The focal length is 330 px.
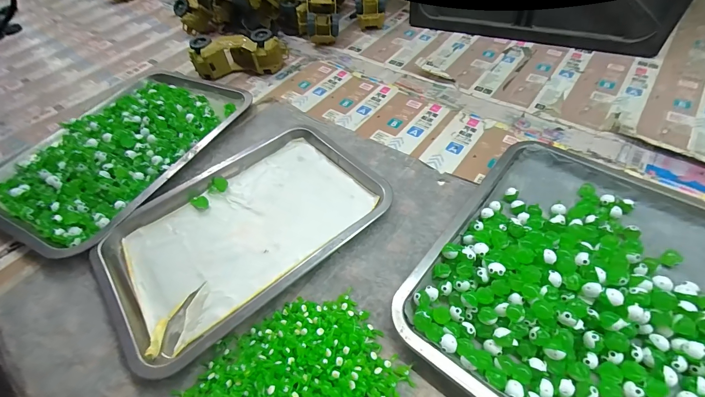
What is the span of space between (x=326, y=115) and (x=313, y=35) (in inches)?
8.80

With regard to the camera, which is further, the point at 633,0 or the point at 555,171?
the point at 633,0

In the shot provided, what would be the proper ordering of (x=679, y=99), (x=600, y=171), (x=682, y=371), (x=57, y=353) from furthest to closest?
1. (x=679, y=99)
2. (x=600, y=171)
3. (x=57, y=353)
4. (x=682, y=371)

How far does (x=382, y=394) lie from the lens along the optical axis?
274 millimetres

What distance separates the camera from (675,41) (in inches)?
22.21

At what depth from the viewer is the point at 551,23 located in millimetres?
576

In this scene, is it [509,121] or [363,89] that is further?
[363,89]

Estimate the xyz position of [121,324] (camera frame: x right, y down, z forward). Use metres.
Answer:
(-0.229, 0.125, 0.327)

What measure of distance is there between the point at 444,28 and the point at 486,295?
1.855 ft

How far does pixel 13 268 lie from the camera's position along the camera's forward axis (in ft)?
1.277

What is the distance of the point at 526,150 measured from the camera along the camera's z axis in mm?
422

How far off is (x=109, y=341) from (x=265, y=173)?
24.7 centimetres

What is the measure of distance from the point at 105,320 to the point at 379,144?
0.381 m

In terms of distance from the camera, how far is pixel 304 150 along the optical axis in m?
0.473

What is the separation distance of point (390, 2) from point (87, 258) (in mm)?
765

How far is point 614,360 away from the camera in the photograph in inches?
10.66

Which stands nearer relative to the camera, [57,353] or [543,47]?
[57,353]

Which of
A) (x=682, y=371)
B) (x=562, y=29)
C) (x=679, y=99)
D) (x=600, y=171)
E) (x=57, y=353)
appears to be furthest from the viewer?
(x=562, y=29)

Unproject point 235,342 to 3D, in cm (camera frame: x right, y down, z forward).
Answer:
(-11.2, 13.8, 31.5)

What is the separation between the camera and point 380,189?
401 mm

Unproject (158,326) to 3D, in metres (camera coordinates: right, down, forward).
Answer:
(-0.188, 0.125, 0.320)

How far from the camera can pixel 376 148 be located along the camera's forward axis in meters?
0.471

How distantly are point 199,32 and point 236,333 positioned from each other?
69.5 cm
